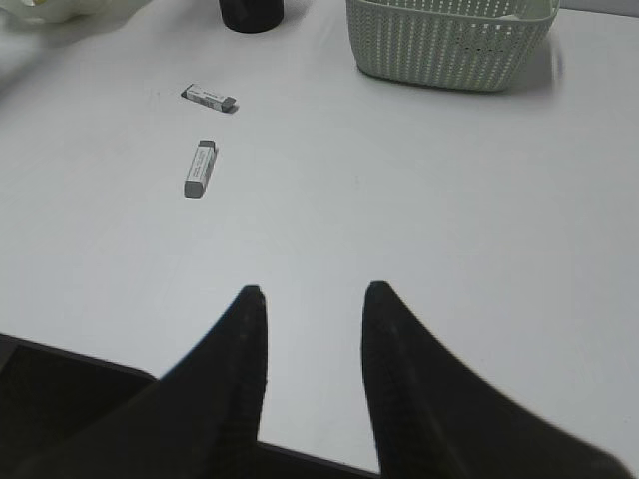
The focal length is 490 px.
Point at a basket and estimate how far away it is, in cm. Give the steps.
Pixel: (449, 45)
Edges: (351, 45), (537, 45)
Size in pixels = 537 - 351 = 186 px
Real size ~ 17.8 cm
Depth = focal length * real size / size in pixels = 490 * 17.8 / 186 = 46.9 cm
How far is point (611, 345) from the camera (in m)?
0.340
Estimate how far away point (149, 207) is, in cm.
42.6
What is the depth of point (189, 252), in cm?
39.6
